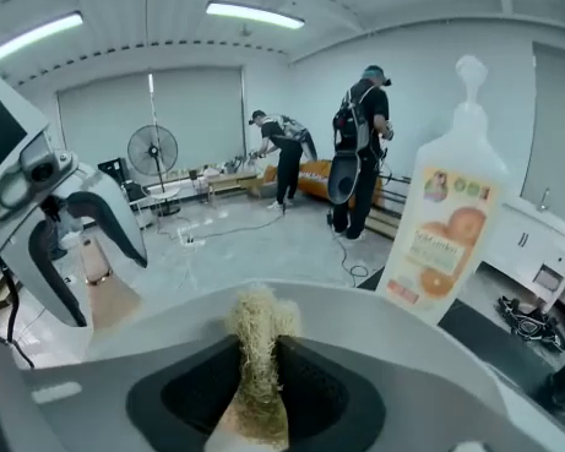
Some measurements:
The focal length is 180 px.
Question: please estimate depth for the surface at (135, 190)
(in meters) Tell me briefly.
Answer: Looking through the camera, the surface at (135, 190) is about 2.103 m away.

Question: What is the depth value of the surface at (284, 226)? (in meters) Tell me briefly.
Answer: The surface at (284, 226) appears at a camera distance of 2.338 m.

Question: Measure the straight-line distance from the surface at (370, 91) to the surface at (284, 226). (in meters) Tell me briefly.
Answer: distance from the surface at (370, 91) to the surface at (284, 226) is roughly 1.677 m

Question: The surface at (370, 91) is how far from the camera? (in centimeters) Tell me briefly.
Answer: The surface at (370, 91) lies at roughly 130.7 cm from the camera.

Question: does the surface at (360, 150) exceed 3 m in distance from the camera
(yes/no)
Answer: no

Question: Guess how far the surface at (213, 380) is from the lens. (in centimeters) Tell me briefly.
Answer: The surface at (213, 380) has a depth from the camera of 6.6 cm.

